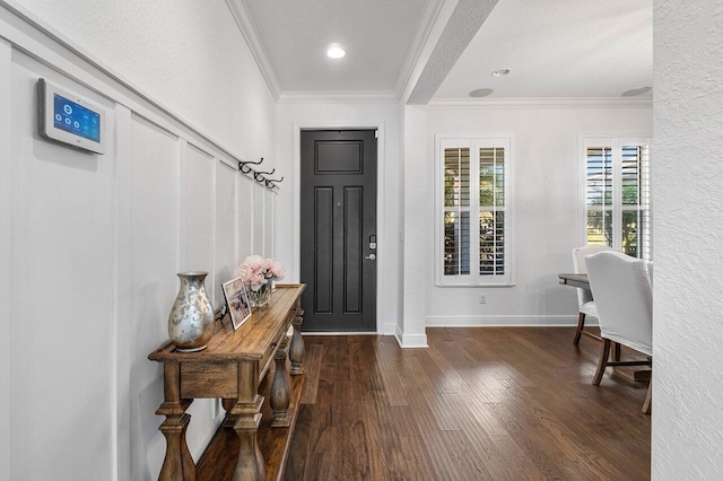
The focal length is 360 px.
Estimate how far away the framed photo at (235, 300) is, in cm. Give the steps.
Edges: (230, 280), (242, 325)
True size: about 20.5 cm
Apparent size = sqrt((242 - 230)^2 + (325 - 280)^2) = 47 px
Distance from the camera = focal length * true size / apparent size = 360 * 20.5 / 47 = 157.0 cm
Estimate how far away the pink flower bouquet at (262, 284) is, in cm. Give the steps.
Edges: (257, 255), (257, 308)
True size: about 28.7 cm
Apparent size = 308 - 255 = 53 px
Distance from the camera = focal length * true size / apparent size = 360 * 28.7 / 53 = 194.9 cm
